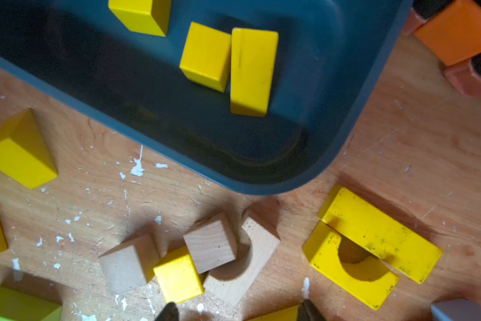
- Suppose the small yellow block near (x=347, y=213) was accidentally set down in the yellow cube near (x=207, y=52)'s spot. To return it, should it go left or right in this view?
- right
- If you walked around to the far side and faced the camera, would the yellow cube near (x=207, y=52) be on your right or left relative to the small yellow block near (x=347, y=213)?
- right
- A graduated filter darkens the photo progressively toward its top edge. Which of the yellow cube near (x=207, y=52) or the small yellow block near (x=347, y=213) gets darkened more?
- the yellow cube
